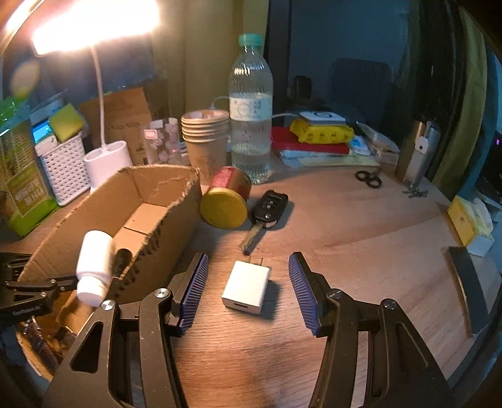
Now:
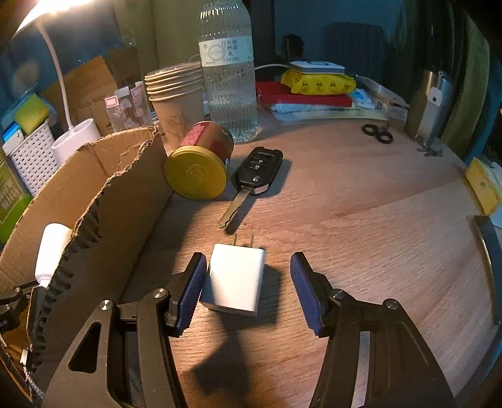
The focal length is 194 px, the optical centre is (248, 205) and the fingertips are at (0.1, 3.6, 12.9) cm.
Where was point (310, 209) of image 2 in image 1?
[306, 241]
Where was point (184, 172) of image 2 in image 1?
[214, 207]
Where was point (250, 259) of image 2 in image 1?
[259, 274]
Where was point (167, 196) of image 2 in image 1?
[198, 223]
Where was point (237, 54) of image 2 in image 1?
[260, 113]
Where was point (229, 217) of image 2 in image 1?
[247, 243]
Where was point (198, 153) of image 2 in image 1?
[228, 194]
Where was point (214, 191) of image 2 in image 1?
[236, 223]
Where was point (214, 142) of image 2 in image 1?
[239, 186]
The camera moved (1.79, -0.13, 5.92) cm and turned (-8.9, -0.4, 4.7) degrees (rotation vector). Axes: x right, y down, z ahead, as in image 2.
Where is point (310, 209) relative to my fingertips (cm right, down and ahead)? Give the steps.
Same point in image 1: (306, 241)
Lens distortion: small
With the camera's turn undone = (306, 241) rotated by (8.9, 0.4, -4.7) degrees = (308, 206)
Shift in y = 206 - 209 = -3 px, too small to triangulate
Estimated depth ≈ 16.7 cm
Right of the camera ≈ 5.5 cm
Down from the camera ≈ 0.4 cm
Offset = (right, down, depth) - fingertips = (5.5, 0.4, 16.7) - (0.1, 3.6, 12.9) = (5.4, -3.2, 3.8) cm
Between the fingers? no
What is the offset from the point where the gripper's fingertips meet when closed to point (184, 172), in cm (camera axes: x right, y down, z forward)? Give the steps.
Same point in image 1: (214, 207)
Lens distortion: too large to triangulate
Estimated depth ≈ 15.7 cm
Right of the camera ≈ -5.4 cm
Down from the camera ≈ -2.8 cm
Offset = (right, down, depth) - fingertips = (-5.4, -2.8, 15.7) - (0.1, 3.6, 12.9) = (-5.5, -6.4, 2.8) cm
Between the fingers? no
